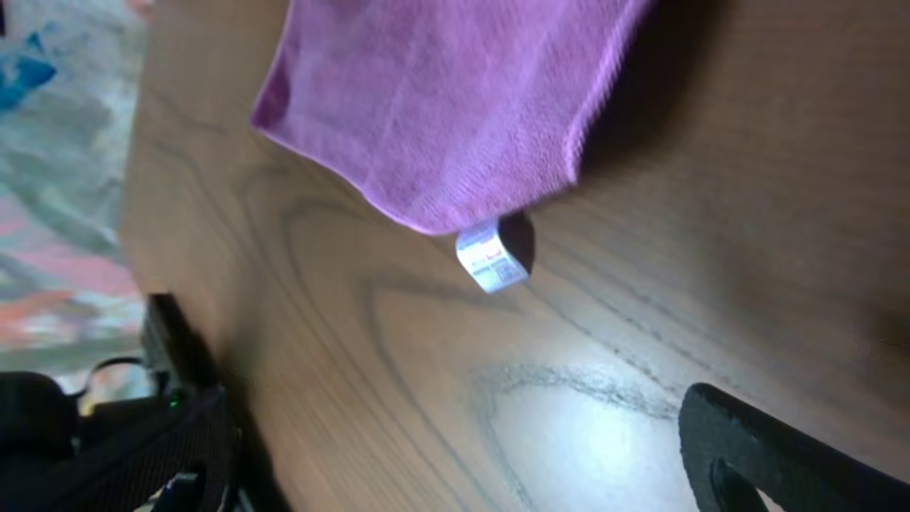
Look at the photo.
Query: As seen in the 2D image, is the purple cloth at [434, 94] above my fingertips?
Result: Yes.
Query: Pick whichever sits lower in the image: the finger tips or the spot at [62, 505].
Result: The spot at [62, 505].
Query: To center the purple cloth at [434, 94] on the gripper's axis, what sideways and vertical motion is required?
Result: Left by 0.9 cm; up by 4.9 cm.
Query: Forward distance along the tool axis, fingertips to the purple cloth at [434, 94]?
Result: 16.0 cm.
